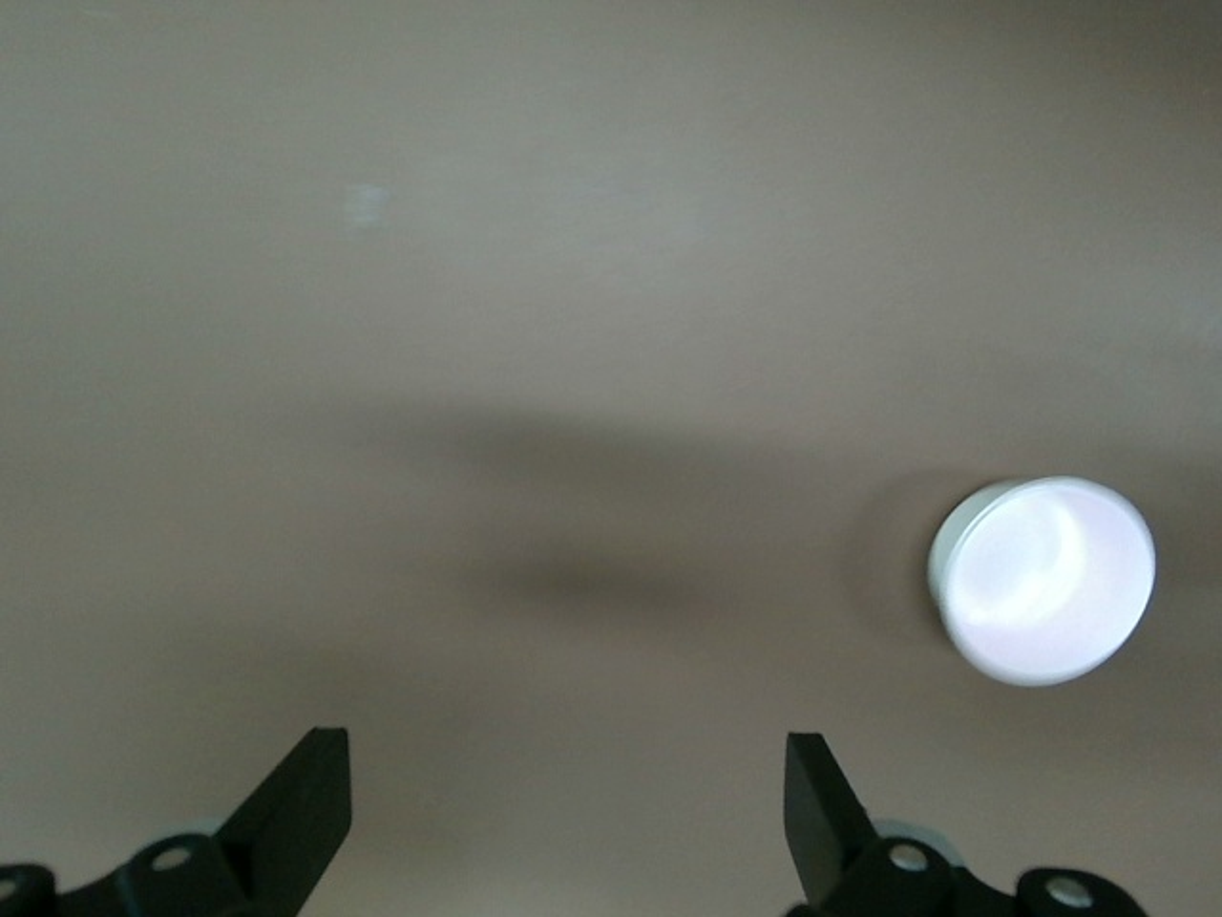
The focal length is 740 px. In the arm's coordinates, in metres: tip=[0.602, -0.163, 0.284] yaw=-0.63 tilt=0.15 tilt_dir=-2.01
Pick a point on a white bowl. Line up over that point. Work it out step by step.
White bowl: pixel (1041, 564)
Going straight down, the gripper lands at: (585, 458)
Offset right in the picture ≈ 0.276 m
Offset up in the picture ≈ -0.070 m
Picture right, in the arm's axes = (cos(yaw), sin(yaw)) = (cos(-0.63), sin(-0.63)) = (0.808, -0.589)
Picture up, in the arm's axes = (-sin(yaw), cos(yaw)) = (0.589, 0.808)
Move = offset right · picture right + offset up · picture up = 0.276 · (0.808, -0.589) + (-0.070) · (0.589, 0.808) = (0.182, -0.219) m
Target = tip + move = (0.602, -0.163) + (0.182, -0.219) = (0.784, -0.382) m
Distance to move = √(0.182² + (-0.219)²) = 0.285 m
Lined up before moving (within 0.02 m)? 0.285 ≥ 0.02, so no
